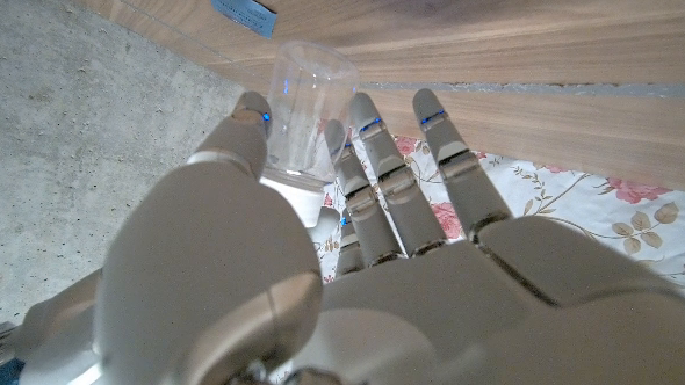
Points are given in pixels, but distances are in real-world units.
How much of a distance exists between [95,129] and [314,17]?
2.030ft

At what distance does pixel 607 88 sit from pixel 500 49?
0.08m

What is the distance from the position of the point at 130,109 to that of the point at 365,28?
0.64m

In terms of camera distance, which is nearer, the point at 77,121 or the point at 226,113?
the point at 77,121

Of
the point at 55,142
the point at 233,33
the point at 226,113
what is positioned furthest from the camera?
the point at 226,113

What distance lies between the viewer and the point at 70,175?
554 mm

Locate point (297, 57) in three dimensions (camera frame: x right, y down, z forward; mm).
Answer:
(-22, -60, 127)

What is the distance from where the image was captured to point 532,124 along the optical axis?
29.6 centimetres

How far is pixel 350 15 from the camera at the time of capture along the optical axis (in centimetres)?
21.6

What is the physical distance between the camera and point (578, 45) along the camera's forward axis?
0.16m

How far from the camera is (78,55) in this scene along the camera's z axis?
1.704 ft

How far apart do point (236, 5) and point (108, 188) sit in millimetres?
596

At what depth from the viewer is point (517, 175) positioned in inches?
17.88

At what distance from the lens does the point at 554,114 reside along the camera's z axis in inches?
10.05

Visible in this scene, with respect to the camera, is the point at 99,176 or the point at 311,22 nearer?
the point at 311,22

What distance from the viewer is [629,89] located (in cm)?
18.6

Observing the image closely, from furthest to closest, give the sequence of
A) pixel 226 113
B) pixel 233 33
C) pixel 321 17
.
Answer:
pixel 226 113, pixel 233 33, pixel 321 17

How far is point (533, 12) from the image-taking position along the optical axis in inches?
5.96

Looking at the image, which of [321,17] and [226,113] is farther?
[226,113]

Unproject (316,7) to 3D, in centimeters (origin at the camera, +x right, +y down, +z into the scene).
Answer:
(-2.2, -14.2, 22.1)

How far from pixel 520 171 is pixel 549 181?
42mm

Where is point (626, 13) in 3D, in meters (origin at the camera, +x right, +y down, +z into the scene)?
(0.138, -0.080, 0.134)

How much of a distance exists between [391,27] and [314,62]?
4.52 inches
